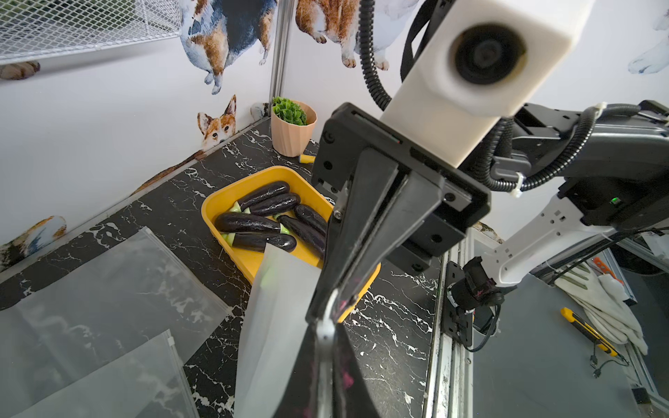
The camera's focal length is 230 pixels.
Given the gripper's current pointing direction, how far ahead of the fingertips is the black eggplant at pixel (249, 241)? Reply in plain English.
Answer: 340 mm from the fingertips.
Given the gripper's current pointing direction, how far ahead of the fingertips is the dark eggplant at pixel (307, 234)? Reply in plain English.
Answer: 384 mm from the fingertips.
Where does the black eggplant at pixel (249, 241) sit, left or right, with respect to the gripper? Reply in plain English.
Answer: I'm going with left.
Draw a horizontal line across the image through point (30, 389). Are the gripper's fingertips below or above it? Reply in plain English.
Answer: In the image, the gripper's fingertips are above point (30, 389).
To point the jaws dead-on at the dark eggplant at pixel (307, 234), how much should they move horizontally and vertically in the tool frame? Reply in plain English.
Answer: To center the dark eggplant at pixel (307, 234) on the tool axis, the gripper moves 44 mm to the left and 211 mm down.
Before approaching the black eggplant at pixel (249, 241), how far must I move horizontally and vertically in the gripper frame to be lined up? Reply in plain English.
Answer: It's 161 mm to the left and 198 mm down.
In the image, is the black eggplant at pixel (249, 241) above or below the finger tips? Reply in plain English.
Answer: The black eggplant at pixel (249, 241) appears above the finger tips in the image.
